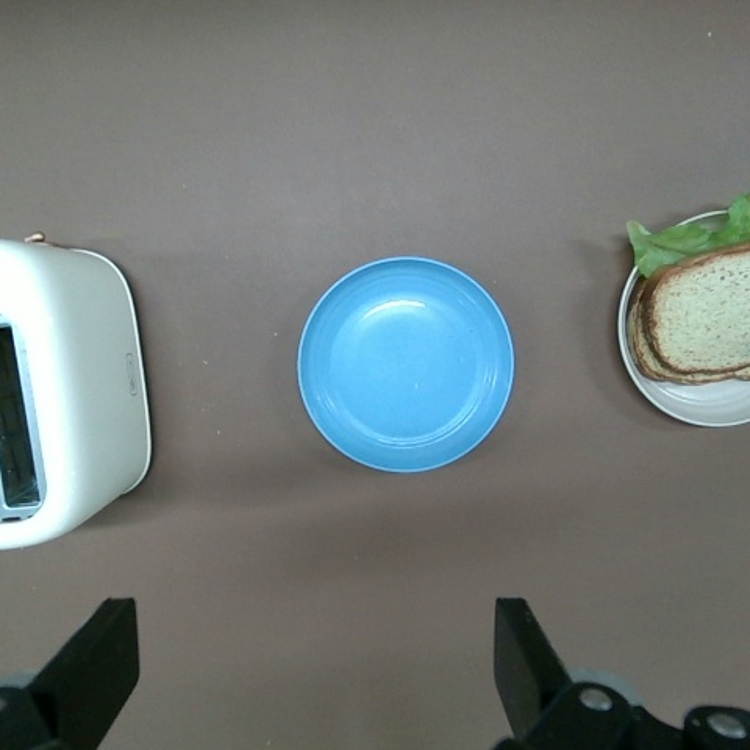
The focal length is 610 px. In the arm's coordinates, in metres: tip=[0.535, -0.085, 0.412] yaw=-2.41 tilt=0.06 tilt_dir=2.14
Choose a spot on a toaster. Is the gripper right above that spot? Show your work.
Toaster: pixel (10, 392)
Going straight down, the gripper lands at: (349, 383)
Error right in the picture ≈ -0.249 m
Error up in the picture ≈ 0.018 m
Picture right, in the arm's axes = (cos(yaw), sin(yaw)) = (cos(-2.41), sin(-2.41)) = (-0.744, -0.668)
Picture up, in the arm's axes = (-sin(yaw), cos(yaw)) = (0.668, -0.744)
Move = error right × picture right + error up × picture up = -0.249 × (-0.744, -0.668) + 0.018 × (0.668, -0.744) = (0.197, 0.153) m
Target = tip + move = (0.535, -0.085) + (0.197, 0.153) = (0.732, 0.068) m
Length of the move = √(0.197² + 0.153²) = 0.249 m
Lined up (within 0.02 m)? 0.249 ≥ 0.02, so no
